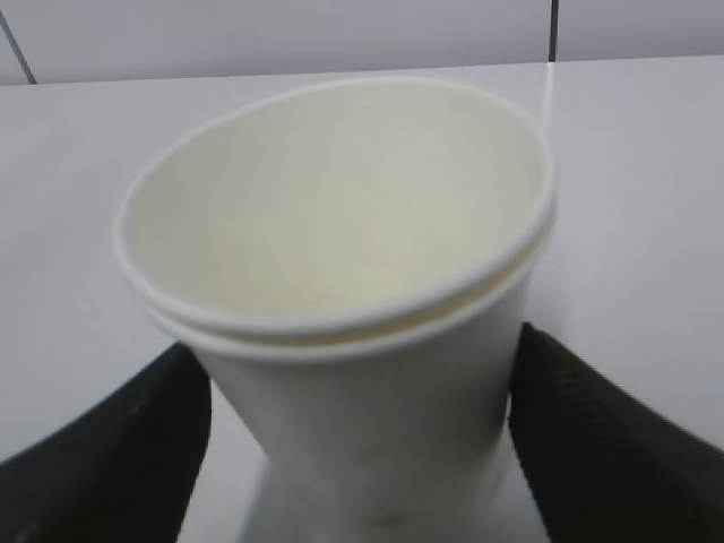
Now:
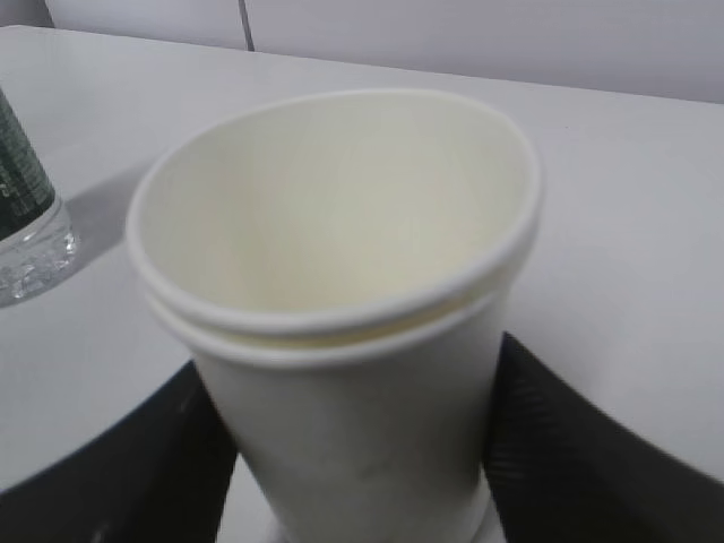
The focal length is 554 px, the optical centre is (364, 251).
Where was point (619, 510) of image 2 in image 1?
on the gripper
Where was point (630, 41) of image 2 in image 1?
[381, 23]
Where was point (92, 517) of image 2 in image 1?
on the gripper
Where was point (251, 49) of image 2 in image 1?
[33, 81]
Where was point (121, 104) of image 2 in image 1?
out of view
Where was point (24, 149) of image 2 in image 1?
out of view
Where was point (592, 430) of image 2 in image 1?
on the gripper
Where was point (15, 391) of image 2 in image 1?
out of view
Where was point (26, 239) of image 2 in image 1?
out of view
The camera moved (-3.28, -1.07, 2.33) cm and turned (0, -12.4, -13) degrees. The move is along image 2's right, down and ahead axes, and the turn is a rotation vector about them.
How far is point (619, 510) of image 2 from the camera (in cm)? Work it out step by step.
Same point in image 1: it moves with the camera, so can't triangulate
Depth by eye ~ 6.2 cm
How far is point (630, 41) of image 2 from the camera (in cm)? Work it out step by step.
Same point in image 1: (381, 23)
Lens distortion: small
Corrected for the turn = (381, 23) rotated by (0, 12.4, 13) degrees = (557, 38)
Shift in x = 557 - 630 = -73 px
Pixels from centre = 557 - 364 = 193 px
Depth = (focal length * move right - pixels from centre * move ahead) / shift = (554 * (-3.28) - 193 * 2.33) / (-73) = (-1817.12 - 449.69) / (-73) = -2266.81 / (-73) = 31.1 cm
